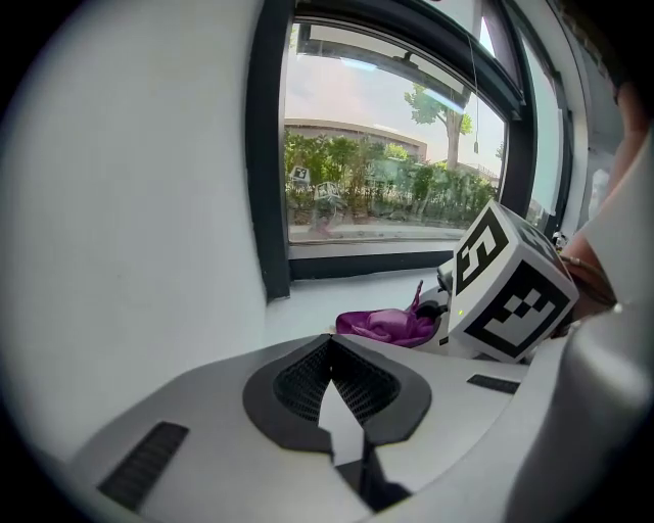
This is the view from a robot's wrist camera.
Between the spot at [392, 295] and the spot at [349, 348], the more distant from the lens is the spot at [392, 295].
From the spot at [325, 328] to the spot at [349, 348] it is 6.2 inches.
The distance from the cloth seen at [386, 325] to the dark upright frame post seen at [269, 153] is 10.2 inches.
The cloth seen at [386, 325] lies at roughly 6.6 inches from the camera.
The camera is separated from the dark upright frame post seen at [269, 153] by 6.6 inches.
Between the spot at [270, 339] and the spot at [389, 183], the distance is 17.3 inches.
